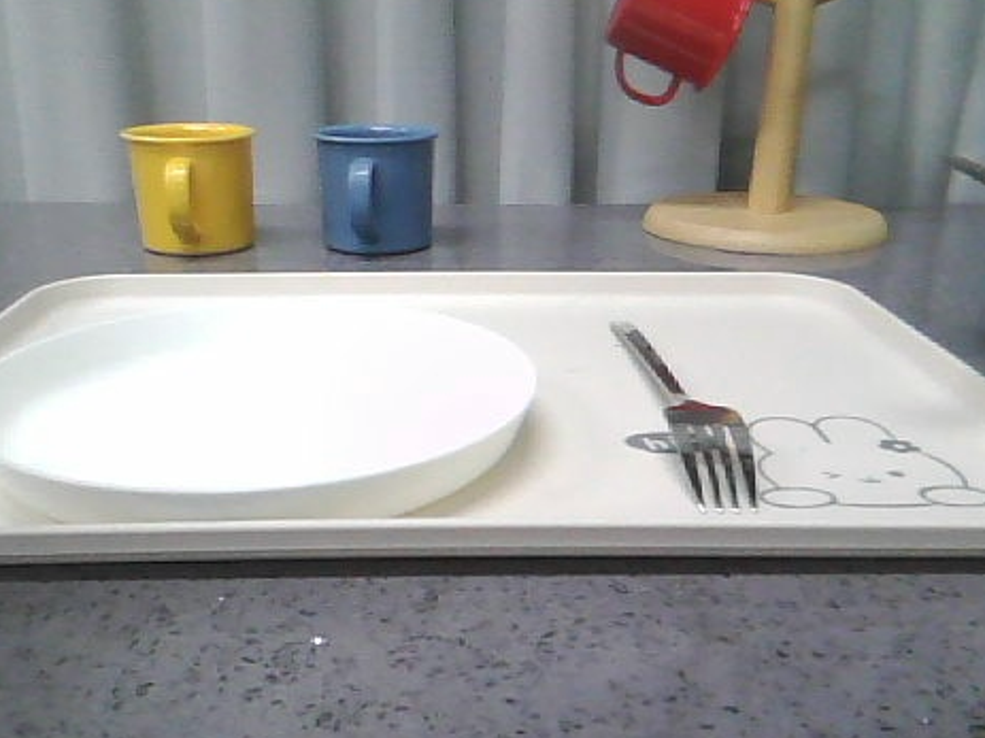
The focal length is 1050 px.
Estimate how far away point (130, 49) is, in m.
0.761
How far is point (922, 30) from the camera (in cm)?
80.1
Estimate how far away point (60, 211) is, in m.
0.778
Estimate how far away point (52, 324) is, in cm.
47.6
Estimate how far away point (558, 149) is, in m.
0.761
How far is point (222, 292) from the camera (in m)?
0.504
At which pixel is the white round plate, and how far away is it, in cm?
(56, 417), 36.4 cm
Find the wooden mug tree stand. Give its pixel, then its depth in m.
(769, 217), 0.665 m
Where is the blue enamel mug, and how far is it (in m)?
(377, 175), 0.592 m
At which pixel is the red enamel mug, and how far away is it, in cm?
(688, 22), 60.8 cm
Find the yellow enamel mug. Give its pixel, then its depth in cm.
(194, 177), 58.8 cm
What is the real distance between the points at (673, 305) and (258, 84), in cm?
39.2
